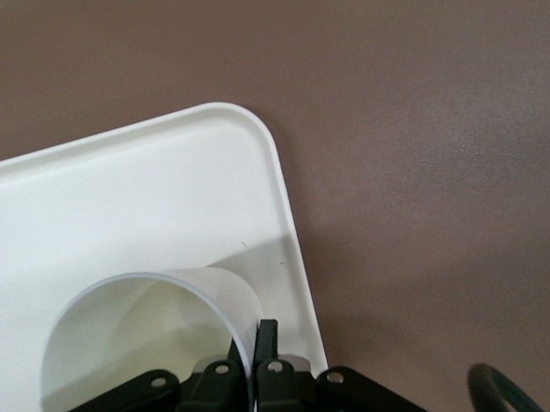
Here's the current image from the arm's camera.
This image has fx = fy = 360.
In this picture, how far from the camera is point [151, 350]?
Approx. 19.0 centimetres.
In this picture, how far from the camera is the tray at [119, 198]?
Approx. 21.2 centimetres.
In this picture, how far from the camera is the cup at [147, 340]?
Approx. 19.0 centimetres.
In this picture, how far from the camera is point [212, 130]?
Approx. 20.5 centimetres.
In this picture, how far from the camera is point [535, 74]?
Approx. 18.7 centimetres.
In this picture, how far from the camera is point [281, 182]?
Approx. 19.4 centimetres.
